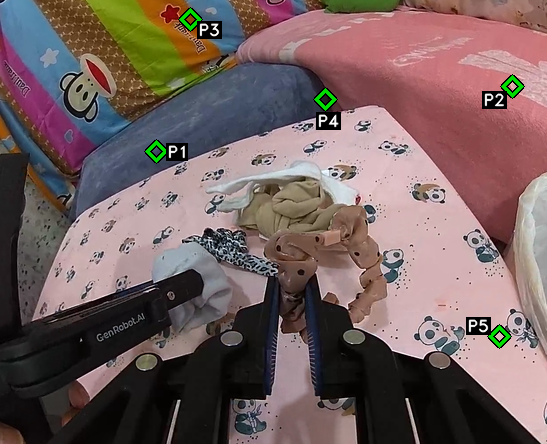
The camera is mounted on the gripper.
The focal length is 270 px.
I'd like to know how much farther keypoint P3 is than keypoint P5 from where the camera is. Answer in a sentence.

The range offset of keypoint P3 beyond keypoint P5 is 566 millimeters.

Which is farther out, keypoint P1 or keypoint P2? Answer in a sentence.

Between keypoint P1 and keypoint P2, the greater distance from the camera belongs to keypoint P1.

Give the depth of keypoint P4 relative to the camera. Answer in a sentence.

In camera coordinates, keypoint P4 has a depth of 685 millimeters.

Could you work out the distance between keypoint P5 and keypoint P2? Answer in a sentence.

Taking depth into account, keypoint P5 and keypoint P2 are 334 millimeters apart.

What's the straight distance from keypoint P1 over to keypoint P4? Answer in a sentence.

The Euclidean distance from keypoint P1 to keypoint P4 measures 453 millimeters.

